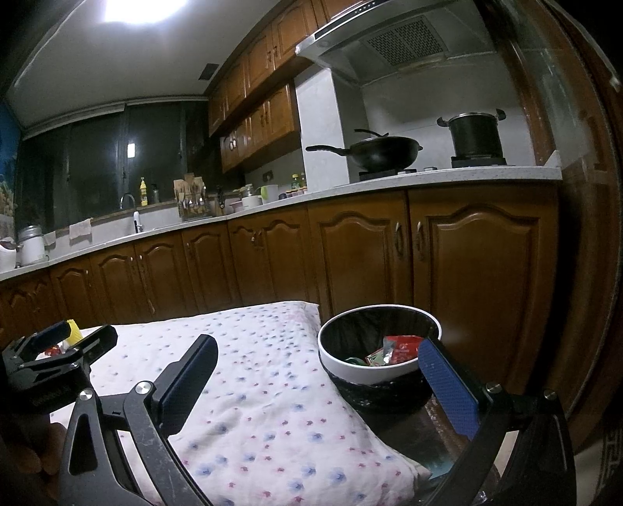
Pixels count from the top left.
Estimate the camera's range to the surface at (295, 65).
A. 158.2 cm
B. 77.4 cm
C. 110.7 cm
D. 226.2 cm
C

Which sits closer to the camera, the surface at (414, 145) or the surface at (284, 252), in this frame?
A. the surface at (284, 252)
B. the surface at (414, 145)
B

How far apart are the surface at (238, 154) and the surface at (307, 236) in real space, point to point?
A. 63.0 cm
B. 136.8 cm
B

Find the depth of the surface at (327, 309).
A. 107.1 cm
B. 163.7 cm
A

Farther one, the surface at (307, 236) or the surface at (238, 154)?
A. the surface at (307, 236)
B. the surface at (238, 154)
B

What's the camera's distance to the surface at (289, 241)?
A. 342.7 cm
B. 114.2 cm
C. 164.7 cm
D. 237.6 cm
B

